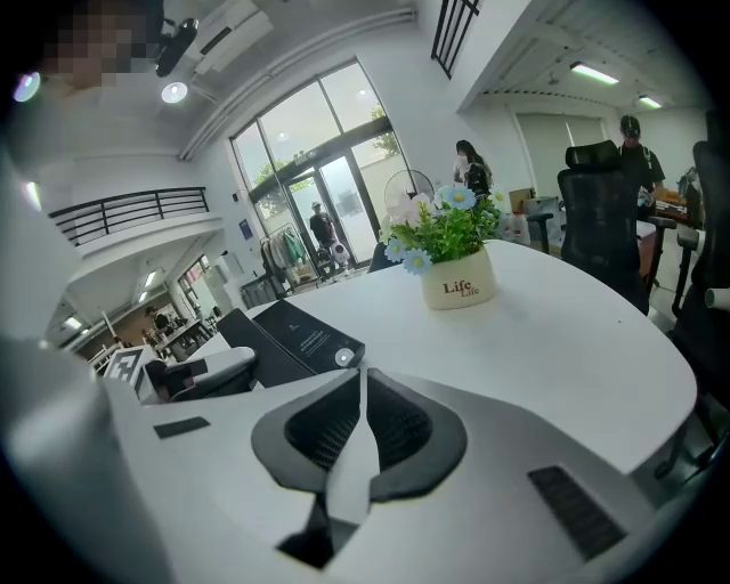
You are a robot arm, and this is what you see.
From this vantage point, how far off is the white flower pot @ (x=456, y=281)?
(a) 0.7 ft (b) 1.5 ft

(a)

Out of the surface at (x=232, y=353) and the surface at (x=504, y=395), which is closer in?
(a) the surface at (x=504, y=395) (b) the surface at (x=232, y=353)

(a)

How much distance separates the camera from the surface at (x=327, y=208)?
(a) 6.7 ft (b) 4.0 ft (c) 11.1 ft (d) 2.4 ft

(c)

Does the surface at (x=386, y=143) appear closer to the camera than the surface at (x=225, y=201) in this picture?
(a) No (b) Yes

(b)

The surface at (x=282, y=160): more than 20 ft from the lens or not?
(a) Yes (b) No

(b)

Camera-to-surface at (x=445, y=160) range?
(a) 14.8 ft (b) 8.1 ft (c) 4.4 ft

(b)

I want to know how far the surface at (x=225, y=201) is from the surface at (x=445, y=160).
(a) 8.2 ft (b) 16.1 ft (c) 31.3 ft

(b)

